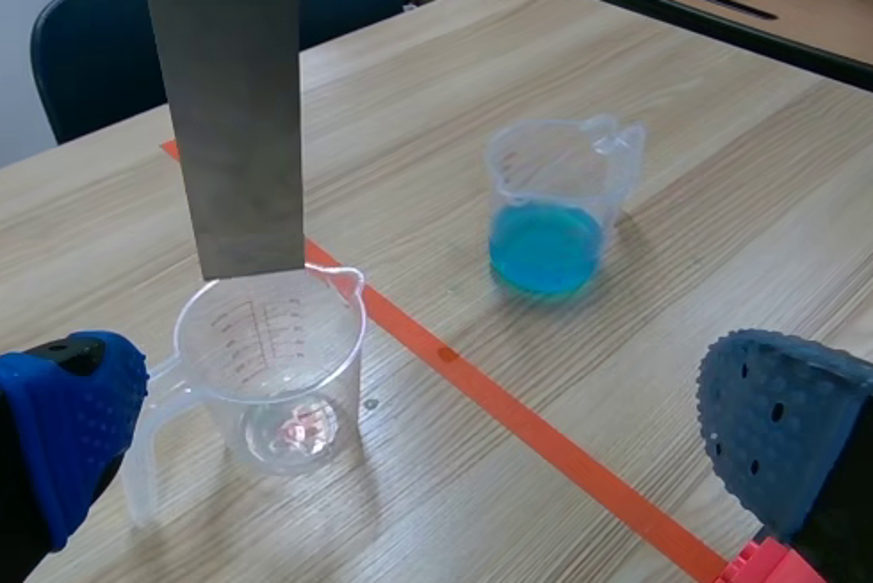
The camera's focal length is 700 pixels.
The blue liquid measures 7.0 centimeters across.
The distance between the lens and the blue liquid is 44.3 centimeters.
